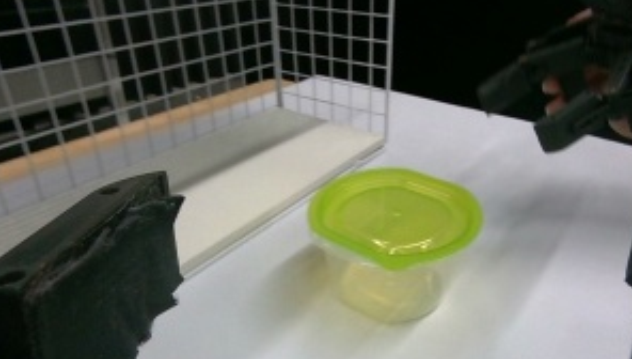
Could you work out the distance between point (536,330) and point (579,251), in mm? Just the number.

101

What depth would a depth sensor at the camera report for point (374,103), in mm? Just the number.

636

In the actual world, point (80,357) is how far from point (374,103), in mm? Just the number.

595

Is it point (536,330) or point (579,251) that's closer to the camera?

point (536,330)

